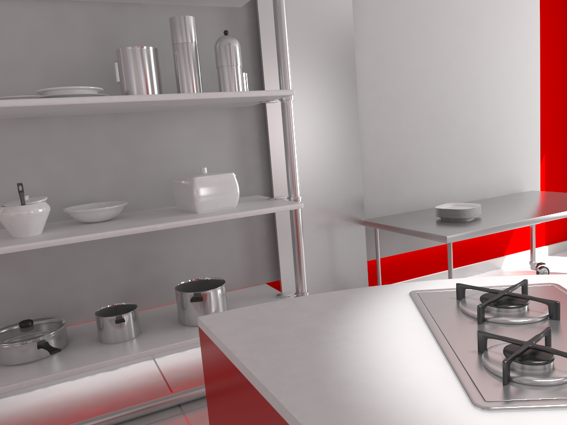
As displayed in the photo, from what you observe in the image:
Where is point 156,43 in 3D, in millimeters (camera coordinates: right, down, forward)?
(-636, -846, 2456)

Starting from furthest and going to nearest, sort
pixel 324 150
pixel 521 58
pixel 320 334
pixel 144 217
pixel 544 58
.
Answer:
pixel 544 58, pixel 521 58, pixel 324 150, pixel 144 217, pixel 320 334

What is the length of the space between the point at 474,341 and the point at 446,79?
2.87m

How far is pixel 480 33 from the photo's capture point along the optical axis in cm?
339

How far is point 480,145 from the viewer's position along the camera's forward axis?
3.49m

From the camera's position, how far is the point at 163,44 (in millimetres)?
2470

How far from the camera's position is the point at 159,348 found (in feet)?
6.64

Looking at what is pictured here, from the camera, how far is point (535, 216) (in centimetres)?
272

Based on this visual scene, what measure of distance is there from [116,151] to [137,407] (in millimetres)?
1217

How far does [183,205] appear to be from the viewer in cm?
227

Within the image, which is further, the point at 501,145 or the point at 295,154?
the point at 501,145

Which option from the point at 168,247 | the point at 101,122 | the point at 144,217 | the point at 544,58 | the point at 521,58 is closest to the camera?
the point at 144,217

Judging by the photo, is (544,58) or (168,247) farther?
(544,58)

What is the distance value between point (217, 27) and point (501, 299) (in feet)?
7.12

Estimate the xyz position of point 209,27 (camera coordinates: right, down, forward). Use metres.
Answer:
(-0.39, -0.97, 2.56)

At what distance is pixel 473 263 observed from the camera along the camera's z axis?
400 cm

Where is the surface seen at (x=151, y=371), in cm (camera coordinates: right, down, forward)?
(-74, 89, 274)

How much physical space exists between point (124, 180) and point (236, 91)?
30.3 inches

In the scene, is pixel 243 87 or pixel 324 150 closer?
pixel 243 87

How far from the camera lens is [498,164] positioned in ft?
11.8

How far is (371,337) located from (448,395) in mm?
209

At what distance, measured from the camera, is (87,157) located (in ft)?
7.76

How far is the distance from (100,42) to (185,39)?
0.55 m
